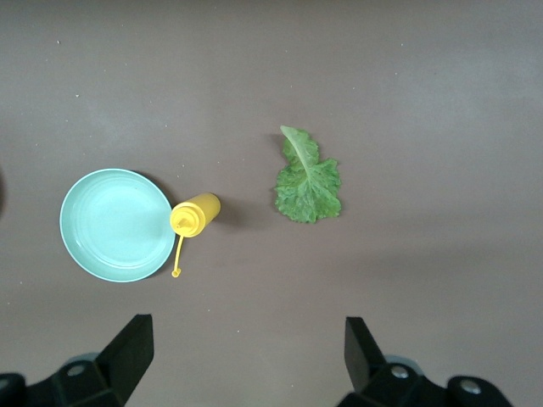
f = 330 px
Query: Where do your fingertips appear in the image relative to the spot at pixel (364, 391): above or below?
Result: Above.
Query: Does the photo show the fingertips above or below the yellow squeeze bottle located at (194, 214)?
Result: Below.
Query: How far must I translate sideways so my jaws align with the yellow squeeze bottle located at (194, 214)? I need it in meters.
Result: Left 0.089 m.
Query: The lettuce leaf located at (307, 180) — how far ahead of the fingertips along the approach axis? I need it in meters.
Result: 0.387 m.
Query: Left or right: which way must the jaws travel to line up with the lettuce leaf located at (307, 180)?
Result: Right.
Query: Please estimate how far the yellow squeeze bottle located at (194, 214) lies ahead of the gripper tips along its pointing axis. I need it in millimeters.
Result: 264 mm.
